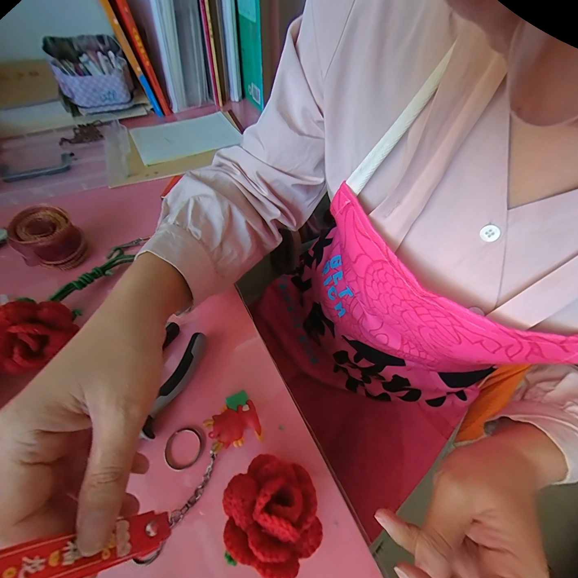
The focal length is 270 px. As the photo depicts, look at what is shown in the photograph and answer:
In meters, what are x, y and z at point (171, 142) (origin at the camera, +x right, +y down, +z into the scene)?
(-0.224, -0.281, 0.514)

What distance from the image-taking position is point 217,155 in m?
0.286

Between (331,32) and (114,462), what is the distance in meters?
0.297

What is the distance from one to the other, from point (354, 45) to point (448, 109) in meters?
0.083

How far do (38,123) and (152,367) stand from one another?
662 mm

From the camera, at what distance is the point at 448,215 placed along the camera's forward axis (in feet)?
0.639

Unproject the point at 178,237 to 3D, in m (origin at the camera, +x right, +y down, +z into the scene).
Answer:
(-0.089, -0.041, 0.215)

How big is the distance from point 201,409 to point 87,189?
39.9cm

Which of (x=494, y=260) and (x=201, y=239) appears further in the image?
(x=201, y=239)

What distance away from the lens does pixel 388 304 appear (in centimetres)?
24.9

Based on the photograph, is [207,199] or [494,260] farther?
[207,199]

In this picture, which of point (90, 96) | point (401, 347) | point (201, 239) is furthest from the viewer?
point (90, 96)

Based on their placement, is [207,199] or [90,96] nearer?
[207,199]

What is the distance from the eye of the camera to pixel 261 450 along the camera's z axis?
0.761ft

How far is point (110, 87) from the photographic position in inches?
19.60

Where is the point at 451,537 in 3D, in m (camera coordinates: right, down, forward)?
(0.101, 0.155, 0.168)

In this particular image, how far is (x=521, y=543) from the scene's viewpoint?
14.9cm

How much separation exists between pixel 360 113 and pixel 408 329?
194mm

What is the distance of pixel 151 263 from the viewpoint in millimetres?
197

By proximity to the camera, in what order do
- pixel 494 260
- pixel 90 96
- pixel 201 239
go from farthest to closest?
pixel 90 96 > pixel 201 239 > pixel 494 260

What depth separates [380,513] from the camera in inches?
7.16

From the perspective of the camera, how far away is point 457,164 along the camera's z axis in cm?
17.9

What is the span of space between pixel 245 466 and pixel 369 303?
0.619 ft
